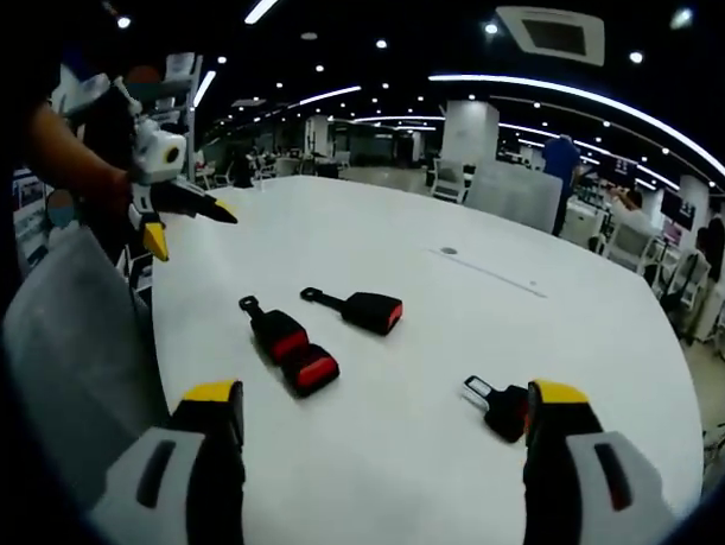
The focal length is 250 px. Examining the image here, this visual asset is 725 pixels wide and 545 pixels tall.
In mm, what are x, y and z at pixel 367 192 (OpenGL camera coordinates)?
(21, 381, -1160)

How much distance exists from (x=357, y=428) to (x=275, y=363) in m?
0.114

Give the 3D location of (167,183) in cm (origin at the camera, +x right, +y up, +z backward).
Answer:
(-27.0, 12.2, -25.2)

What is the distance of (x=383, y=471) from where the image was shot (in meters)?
0.155

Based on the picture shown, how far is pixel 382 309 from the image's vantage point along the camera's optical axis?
306 mm

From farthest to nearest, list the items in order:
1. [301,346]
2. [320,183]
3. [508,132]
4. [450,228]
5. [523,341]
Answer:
[508,132] > [320,183] > [450,228] > [523,341] > [301,346]

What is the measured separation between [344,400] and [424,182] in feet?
17.327

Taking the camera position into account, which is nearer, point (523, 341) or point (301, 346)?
point (301, 346)

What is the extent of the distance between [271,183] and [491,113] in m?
5.180

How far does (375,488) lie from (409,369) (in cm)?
14.0

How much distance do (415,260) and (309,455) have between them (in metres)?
0.423

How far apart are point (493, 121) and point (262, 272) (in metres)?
5.886

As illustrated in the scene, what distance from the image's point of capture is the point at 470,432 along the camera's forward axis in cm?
18.5

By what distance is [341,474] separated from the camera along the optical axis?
15.2cm

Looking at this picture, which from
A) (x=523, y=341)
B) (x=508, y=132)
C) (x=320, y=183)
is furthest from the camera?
(x=508, y=132)

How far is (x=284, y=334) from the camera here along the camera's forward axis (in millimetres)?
254

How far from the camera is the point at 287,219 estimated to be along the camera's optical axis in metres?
0.744

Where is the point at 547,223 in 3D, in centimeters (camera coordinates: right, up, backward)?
(78.3, 21.1, -84.0)

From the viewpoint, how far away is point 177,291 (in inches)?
14.06

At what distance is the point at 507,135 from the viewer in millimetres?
4861

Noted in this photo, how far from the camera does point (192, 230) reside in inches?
25.22

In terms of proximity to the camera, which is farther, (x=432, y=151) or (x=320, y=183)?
(x=432, y=151)
